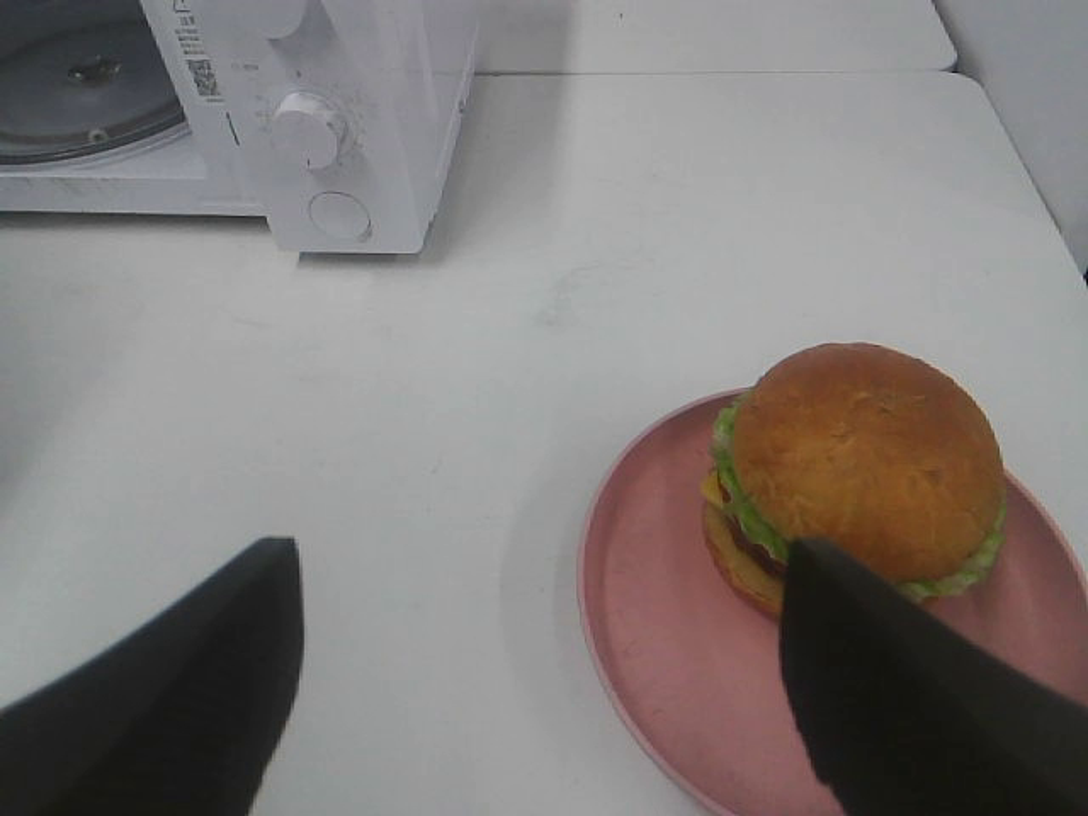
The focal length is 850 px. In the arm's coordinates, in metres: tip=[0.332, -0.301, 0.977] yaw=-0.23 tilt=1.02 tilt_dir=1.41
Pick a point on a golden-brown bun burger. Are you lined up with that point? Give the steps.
Golden-brown bun burger: at (859, 468)
Going straight down, the gripper lands: below the picture
Gap right in the picture ≈ 0.101 m
Gap up in the picture ≈ 0.111 m
Picture right, in the arm's axes = (cos(yaw), sin(yaw)) = (cos(-0.23), sin(-0.23)) = (0.974, -0.228)
Picture up, in the arm's axes = (-sin(yaw), cos(yaw)) = (0.228, 0.974)
Move = gap right × picture right + gap up × picture up = 0.101 × (0.974, -0.228) + 0.111 × (0.228, 0.974) = (0.124, 0.085) m
Goal = tip + move = (0.332, -0.301) + (0.124, 0.085) = (0.456, -0.216) m
Length of the move = √(0.124² + 0.085²) = 0.150 m
Lined up (within 0.02 m)? 0.150 ≥ 0.02, so no
